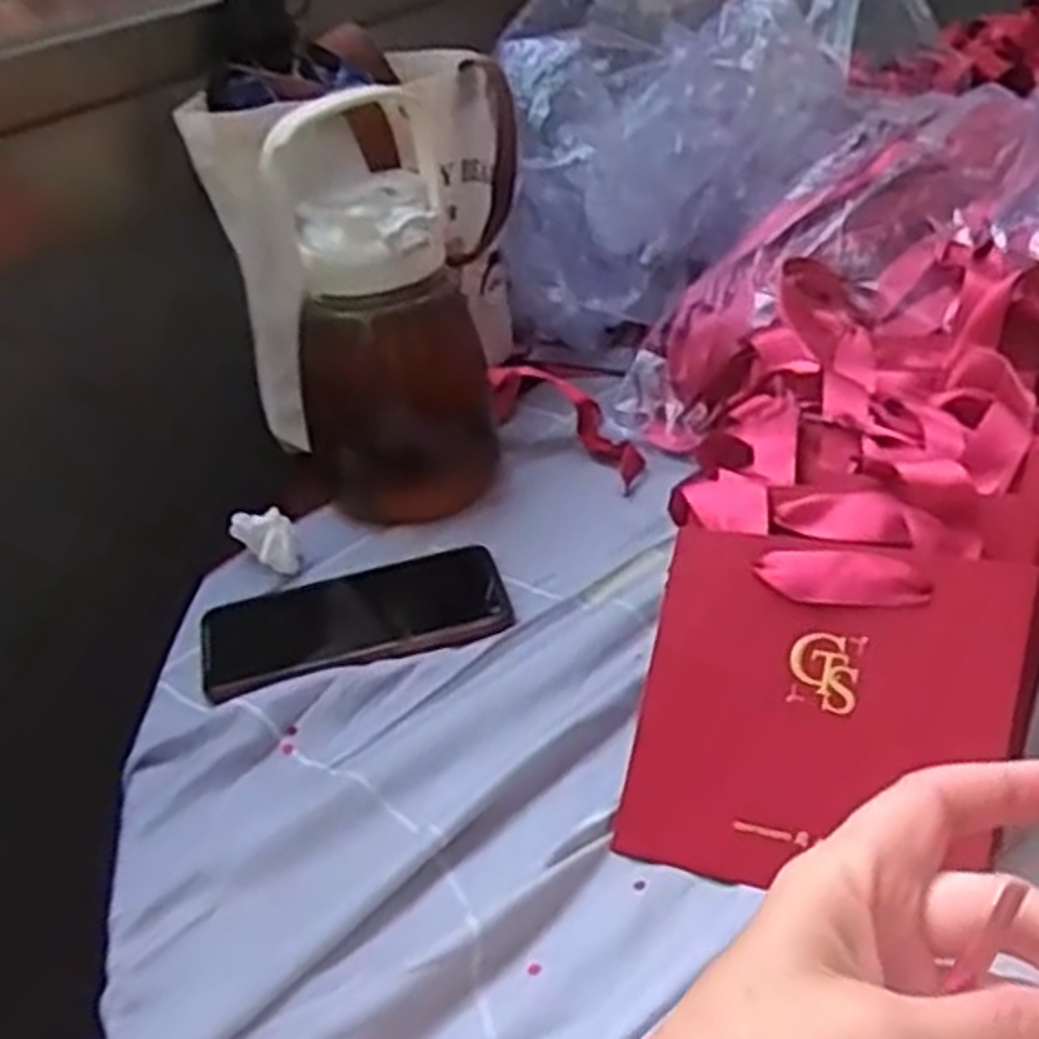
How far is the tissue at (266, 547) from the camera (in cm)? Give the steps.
Endpoints: (236, 512), (299, 573)
Actual span ≈ 5.2 cm
Span in the image = √((299 − 236)² + (573 − 512)²) = 88 px
Focal length ≈ 1080 px
Distance = focal length × actual span ÷ span in the image = 1080 × 5.2 ÷ 88 = 63.8 cm
